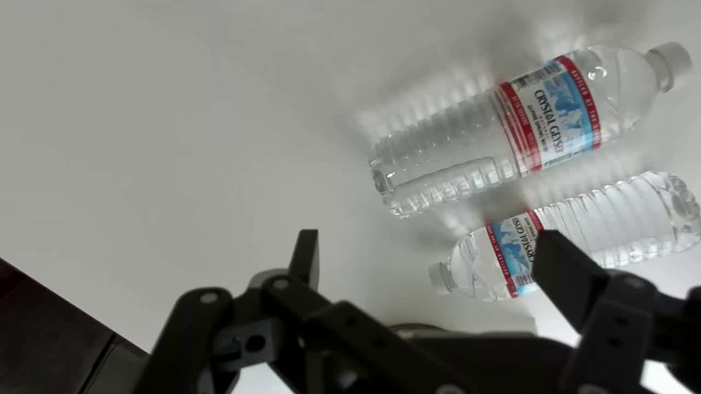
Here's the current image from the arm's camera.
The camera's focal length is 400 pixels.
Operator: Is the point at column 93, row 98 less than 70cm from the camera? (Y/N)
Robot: Y
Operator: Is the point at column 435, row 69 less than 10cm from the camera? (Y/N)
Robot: N
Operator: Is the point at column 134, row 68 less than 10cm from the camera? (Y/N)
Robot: N
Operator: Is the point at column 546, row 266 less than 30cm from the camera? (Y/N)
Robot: Y
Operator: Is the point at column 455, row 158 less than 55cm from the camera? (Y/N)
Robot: Y
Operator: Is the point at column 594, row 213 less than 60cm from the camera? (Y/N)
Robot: Y
